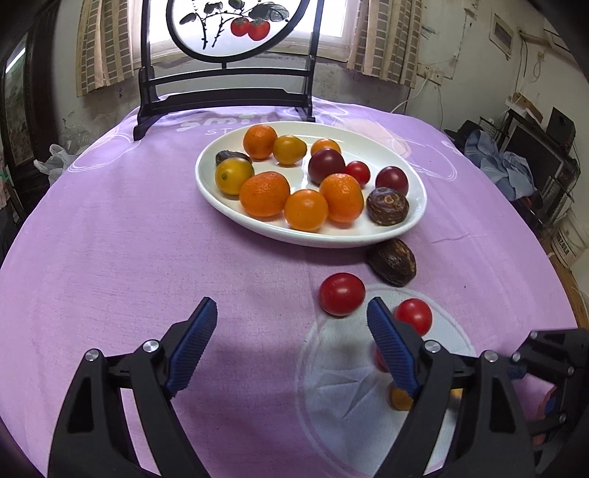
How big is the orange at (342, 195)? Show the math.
Physical span ≈ 4.3 cm
Edges: (334, 173), (351, 221)
Apparent span = sqrt((351 - 334)^2 + (221 - 173)^2) = 51 px
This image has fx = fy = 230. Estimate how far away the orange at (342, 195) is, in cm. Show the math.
Depth = focal length * physical span / apparent span = 230 * 4.3 / 51 = 19.4 cm
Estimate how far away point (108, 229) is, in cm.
17.5
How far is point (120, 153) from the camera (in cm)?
27.8
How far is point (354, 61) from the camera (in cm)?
70.3
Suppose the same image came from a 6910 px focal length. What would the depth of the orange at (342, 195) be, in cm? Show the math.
Depth = focal length * physical span / apparent span = 6910 * 4.3 / 51 = 582.6 cm
